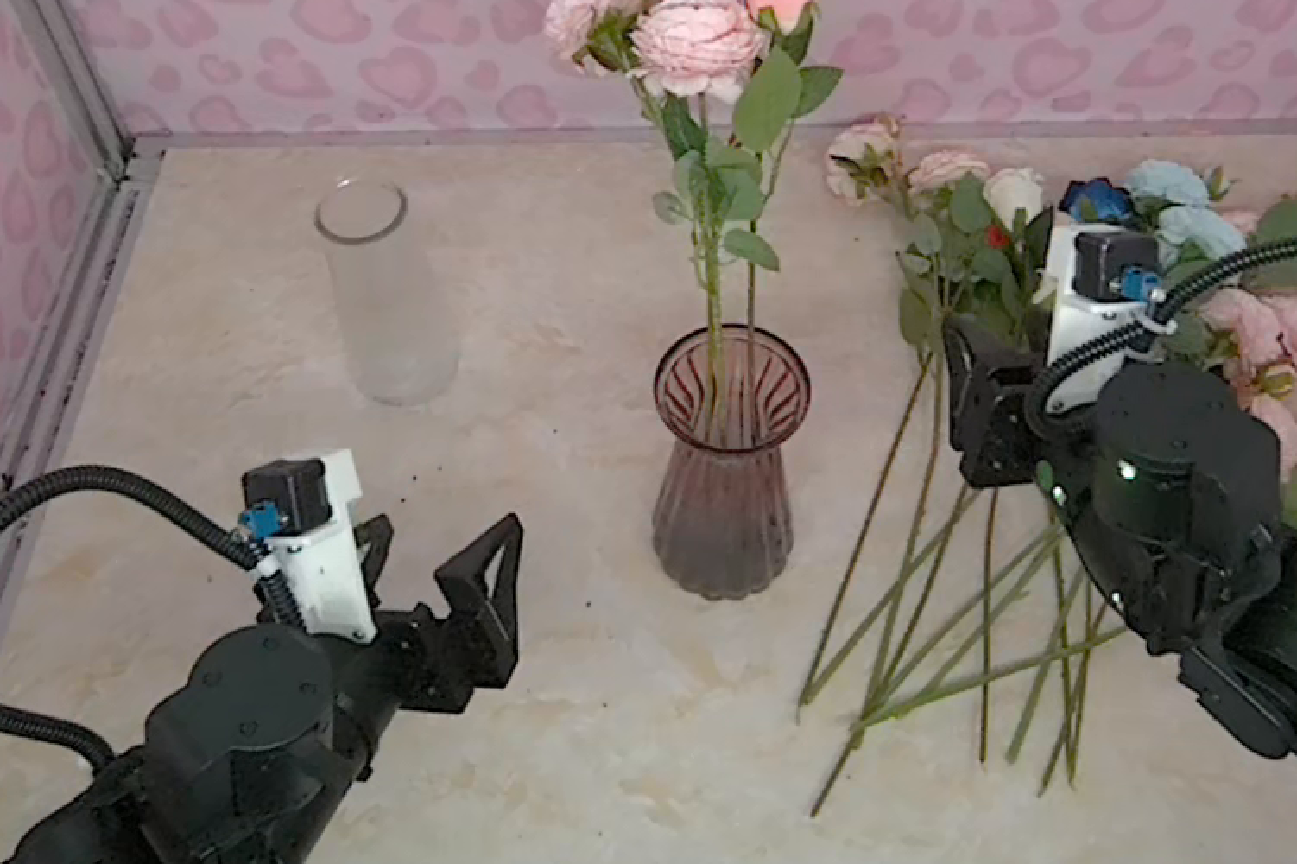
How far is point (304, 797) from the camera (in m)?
0.537
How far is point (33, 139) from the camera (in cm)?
114.8
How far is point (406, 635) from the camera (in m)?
0.610
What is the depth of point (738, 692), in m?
0.894
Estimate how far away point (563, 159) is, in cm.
122.3
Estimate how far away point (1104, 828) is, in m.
0.839
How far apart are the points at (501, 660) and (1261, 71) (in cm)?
95.0
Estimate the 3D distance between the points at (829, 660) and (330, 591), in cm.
42.1
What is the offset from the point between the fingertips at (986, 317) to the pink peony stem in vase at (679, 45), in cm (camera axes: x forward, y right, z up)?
-1.8, -17.6, 15.2
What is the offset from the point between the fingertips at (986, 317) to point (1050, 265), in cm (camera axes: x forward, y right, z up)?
-9.6, 0.7, 3.1
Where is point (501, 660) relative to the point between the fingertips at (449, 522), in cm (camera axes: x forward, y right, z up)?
-7.9, 3.8, -5.1
